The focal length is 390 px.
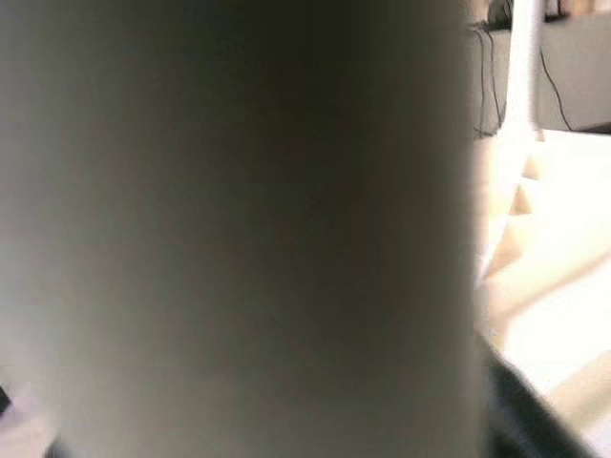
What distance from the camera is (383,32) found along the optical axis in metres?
0.05

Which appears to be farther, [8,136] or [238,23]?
[8,136]

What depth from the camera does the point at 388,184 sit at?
0.05 meters

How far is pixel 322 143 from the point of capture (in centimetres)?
4.6

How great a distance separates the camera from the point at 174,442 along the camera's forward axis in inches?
2.44

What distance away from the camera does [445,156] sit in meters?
0.06

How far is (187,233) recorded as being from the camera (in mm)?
51

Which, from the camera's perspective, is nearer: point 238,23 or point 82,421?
point 238,23

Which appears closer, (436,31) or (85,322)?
(85,322)

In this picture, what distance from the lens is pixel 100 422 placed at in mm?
67

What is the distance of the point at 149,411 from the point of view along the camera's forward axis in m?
0.06

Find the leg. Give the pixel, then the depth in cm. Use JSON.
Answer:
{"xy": [258, 230], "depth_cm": 5.0}

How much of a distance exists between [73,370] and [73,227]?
29 mm

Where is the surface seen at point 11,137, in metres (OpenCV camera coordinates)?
(-0.050, -0.015, 0.065)

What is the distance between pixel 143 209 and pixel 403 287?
0.118ft

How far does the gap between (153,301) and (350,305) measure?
0.091 feet

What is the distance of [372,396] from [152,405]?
3.5cm

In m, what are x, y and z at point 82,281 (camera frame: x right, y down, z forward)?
(-0.033, 0.008, 0.057)
